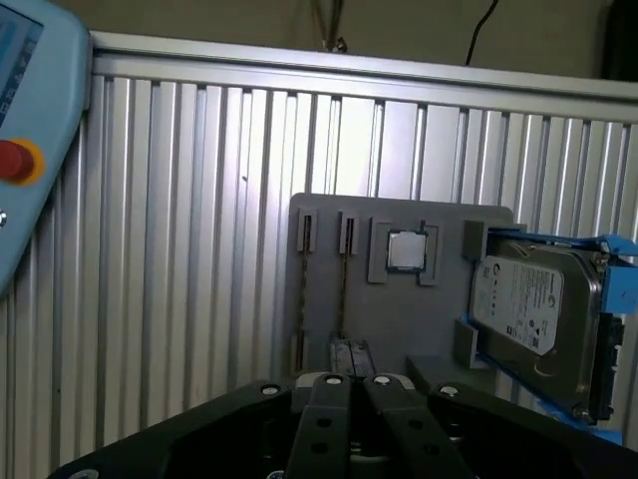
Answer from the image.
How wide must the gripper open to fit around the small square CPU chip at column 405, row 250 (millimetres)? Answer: The small square CPU chip at column 405, row 250: about 33mm.
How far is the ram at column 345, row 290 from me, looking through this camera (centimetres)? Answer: That's 35.6cm.
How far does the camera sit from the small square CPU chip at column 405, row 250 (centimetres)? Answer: 34.8cm or so.
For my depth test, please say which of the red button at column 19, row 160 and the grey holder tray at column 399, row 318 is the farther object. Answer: I think the grey holder tray.
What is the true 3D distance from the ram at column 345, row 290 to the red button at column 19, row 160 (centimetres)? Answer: Approximately 27.8cm.
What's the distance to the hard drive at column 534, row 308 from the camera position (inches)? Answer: I'd estimate 10.6in.
